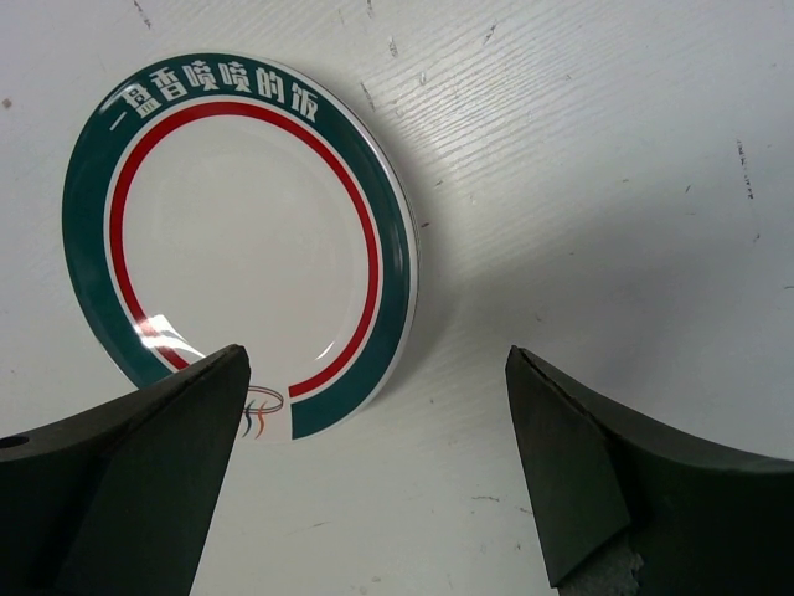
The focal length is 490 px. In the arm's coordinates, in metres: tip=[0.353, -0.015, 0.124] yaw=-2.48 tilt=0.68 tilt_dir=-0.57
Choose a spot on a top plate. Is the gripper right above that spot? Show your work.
Top plate: at (238, 214)
Spot straight below the gripper: (441, 287)
Offset right in the picture ~ -0.106 m
Offset up in the picture ~ 0.037 m
Picture right, in the arm's axes = (cos(yaw), sin(yaw)) = (cos(-2.48), sin(-2.48)) = (-0.789, -0.614)
Picture up, in the arm's axes = (-sin(yaw), cos(yaw)) = (0.614, -0.789)
Move = offset right * picture right + offset up * picture up = -0.106 * (-0.789, -0.614) + 0.037 * (0.614, -0.789) = (0.106, 0.036) m
New position = tip + move = (0.353, -0.015) + (0.106, 0.036) = (0.459, 0.021) m
Length of the move = sqrt(0.106**2 + 0.036**2) = 0.112 m
Lined up (within 0.02 m)? 0.112 >= 0.02, so no
